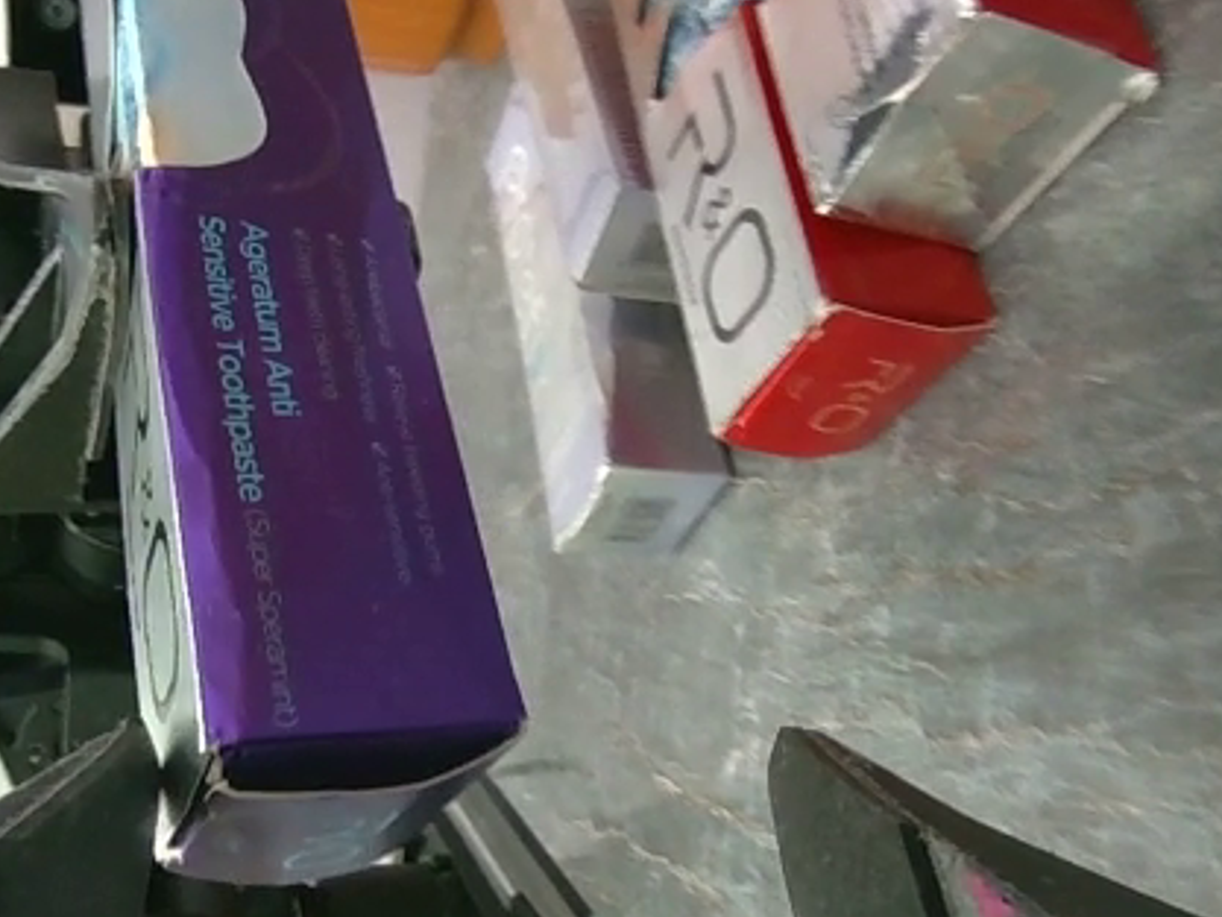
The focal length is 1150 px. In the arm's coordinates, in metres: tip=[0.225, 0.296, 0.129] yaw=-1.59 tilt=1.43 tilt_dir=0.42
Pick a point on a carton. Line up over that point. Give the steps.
Carton: at (326, 681)
Going straight down, the gripper lands at: (1155, 772)
Gap right in the image ≈ 0.020 m (as if seen from straight overhead; perspective puts the point's pixel left of the landing spot)
Gap up in the image ≈ 0.004 m
Image right, in the arm's axes = (cos(yaw), sin(yaw)) = (cos(-1.59), sin(-1.59)) = (-0.019, -1.000)
Image up, in the arm's axes = (-sin(yaw), cos(yaw)) = (1.000, -0.019)
Move = gap right × image right + gap up × image up = 0.020 × (-0.019, -1.000) + 0.004 × (1.000, -0.019) = (0.004, -0.020) m
New position = tip + move = (0.225, 0.296) + (0.004, -0.020) = (0.229, 0.276) m
Length of the move = √(0.004² + (-0.020)²) = 0.02040 m
Lined up to begin with (within 0.02 m)? 0.02040 ≥ 0.02, so no
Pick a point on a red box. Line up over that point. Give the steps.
Red box: at (827, 320)
Going straight down, the gripper lands at: (1155, 772)
Gap right in the image ≈ -0.023 m
Gap up in the image ≈ 0.085 m
Image right, in the arm's axes = (cos(yaw), sin(yaw)) = (cos(-1.59), sin(-1.59)) = (-0.019, -1.000)
Image up, in the arm's axes = (-sin(yaw), cos(yaw)) = (1.000, -0.019)
Move = gap right × image right + gap up × image up = -0.023 × (-0.019, -1.000) + 0.085 × (1.000, -0.019) = (0.085, 0.021) m
New position = tip + move = (0.225, 0.296) + (0.085, 0.021) = (0.310, 0.317) m
Length of the move = √(0.085² + 0.021²) = 0.088 m
Lined up to begin with (within 0.02 m)? 0.088 ≥ 0.02, so no
